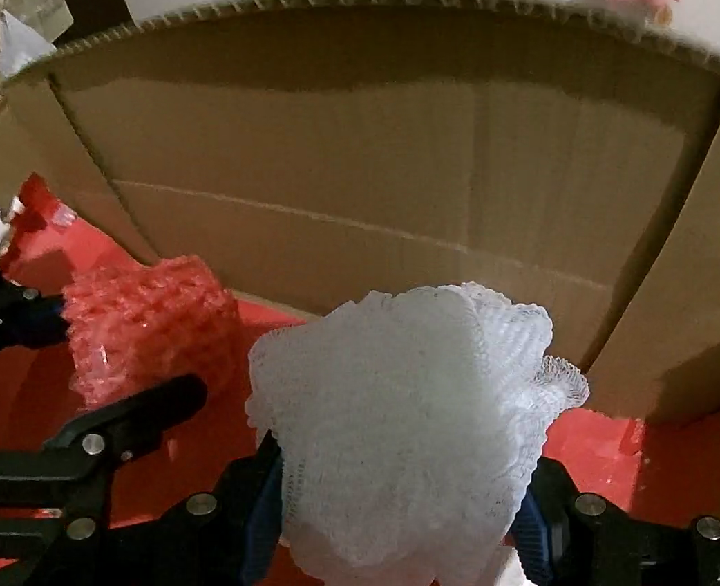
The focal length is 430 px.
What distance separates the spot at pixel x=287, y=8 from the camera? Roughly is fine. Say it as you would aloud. Three inches
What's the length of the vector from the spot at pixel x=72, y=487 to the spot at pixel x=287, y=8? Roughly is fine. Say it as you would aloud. Five inches
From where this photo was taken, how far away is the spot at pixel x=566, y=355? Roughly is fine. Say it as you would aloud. Five inches
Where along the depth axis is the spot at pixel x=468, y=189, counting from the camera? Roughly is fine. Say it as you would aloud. Four inches
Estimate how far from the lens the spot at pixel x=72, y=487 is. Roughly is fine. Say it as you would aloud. Three inches
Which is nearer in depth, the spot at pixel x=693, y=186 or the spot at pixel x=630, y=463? The spot at pixel x=693, y=186
